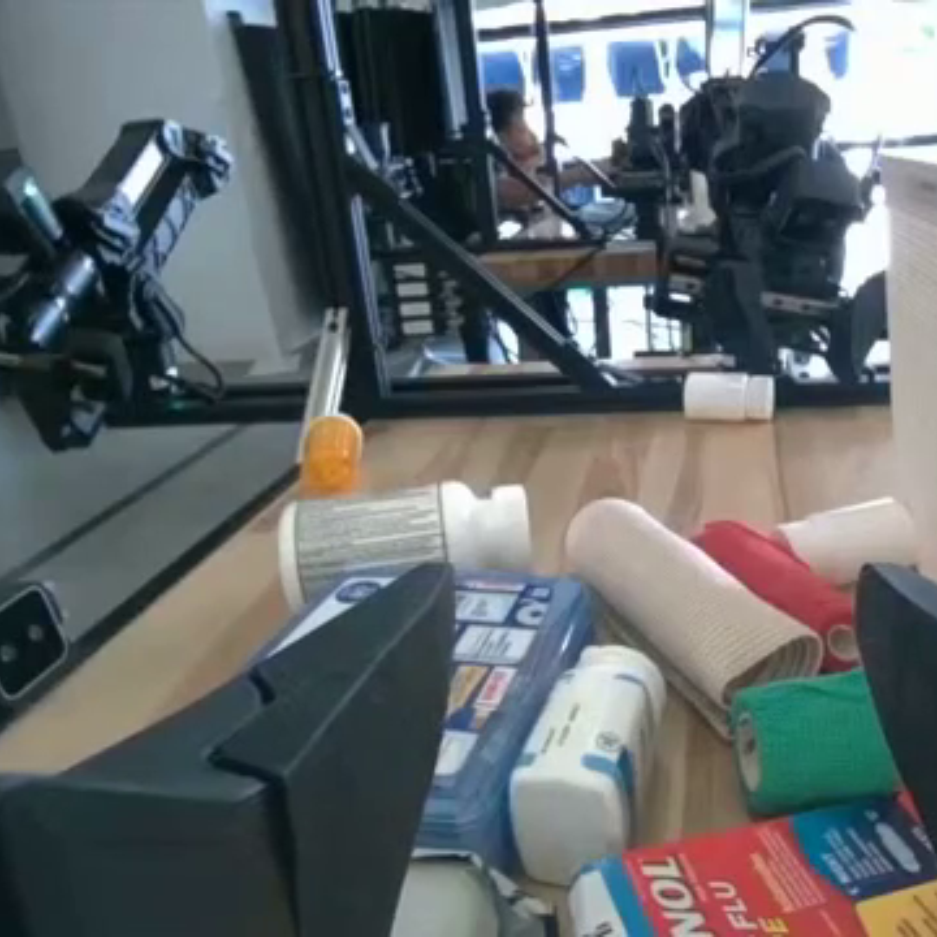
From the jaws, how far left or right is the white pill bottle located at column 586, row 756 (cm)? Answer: It's 1.4 centimetres to the left.
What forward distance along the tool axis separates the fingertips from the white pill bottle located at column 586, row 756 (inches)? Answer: 5.2 inches along the approach axis.
